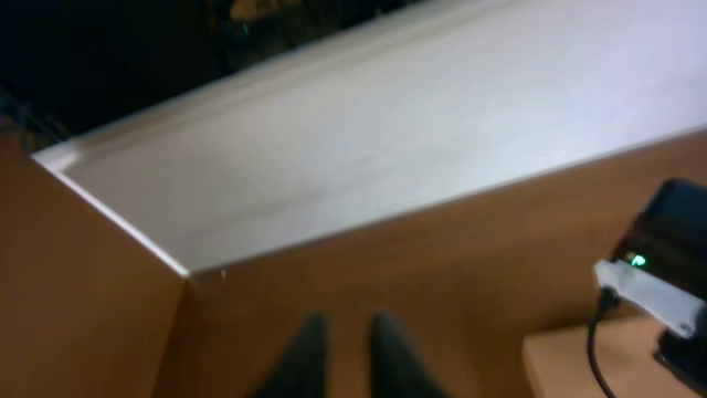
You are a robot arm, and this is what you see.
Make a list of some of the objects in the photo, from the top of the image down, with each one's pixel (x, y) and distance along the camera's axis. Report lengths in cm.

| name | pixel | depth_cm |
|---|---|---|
| black electronic device | [658, 266] | 24.9 |
| beige board | [556, 363] | 41.9 |

